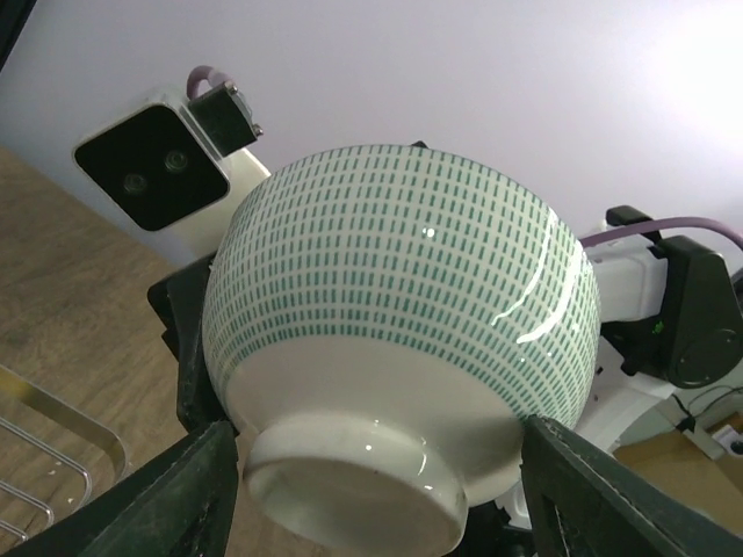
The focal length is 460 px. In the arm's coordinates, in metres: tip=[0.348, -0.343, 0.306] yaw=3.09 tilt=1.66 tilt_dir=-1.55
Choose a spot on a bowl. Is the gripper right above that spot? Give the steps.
Bowl: at (401, 306)
Spot straight below the gripper: (379, 448)
Error right in the picture ≈ -0.018 m (measured in the arm's xy plane; from this camera angle, the point appears right of the landing spot)
Error up in the picture ≈ -0.002 m
Picture right, in the arm's axes = (cos(yaw), sin(yaw)) = (cos(3.09), sin(3.09)) = (-0.999, 0.052)
Picture up, in the arm's axes = (-sin(yaw), cos(yaw)) = (-0.052, -0.999)
Move = error right · picture right + error up · picture up = -0.018 · (-0.999, 0.052) + (-0.002) · (-0.052, -0.999) = (0.018, 0.001) m
New position = tip + move = (0.348, -0.343) + (0.018, 0.001) = (0.366, -0.342) m
Distance to move = √(0.018² + 0.001²) = 0.018 m
Lined up (within 0.02 m)? 0.018 < 0.02, so yes
